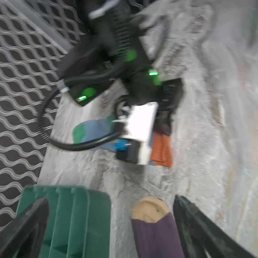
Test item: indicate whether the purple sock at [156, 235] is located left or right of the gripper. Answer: right
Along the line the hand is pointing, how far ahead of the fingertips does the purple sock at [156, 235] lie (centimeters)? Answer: 8.2 cm
